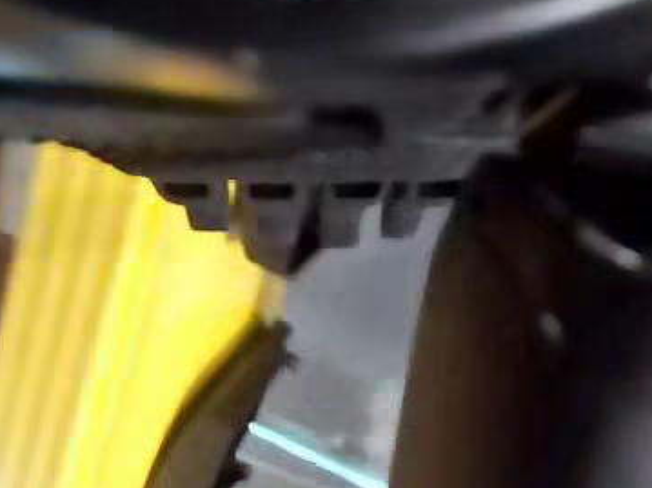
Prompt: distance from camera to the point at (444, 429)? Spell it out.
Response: sixty-three millimetres

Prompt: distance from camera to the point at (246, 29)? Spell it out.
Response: forty-seven millimetres

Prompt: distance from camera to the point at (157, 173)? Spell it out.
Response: eighty-two millimetres

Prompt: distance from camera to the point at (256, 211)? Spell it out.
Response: one hundred eleven millimetres

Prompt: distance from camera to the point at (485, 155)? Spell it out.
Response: sixty-two millimetres

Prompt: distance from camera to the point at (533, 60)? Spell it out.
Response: forty-nine millimetres

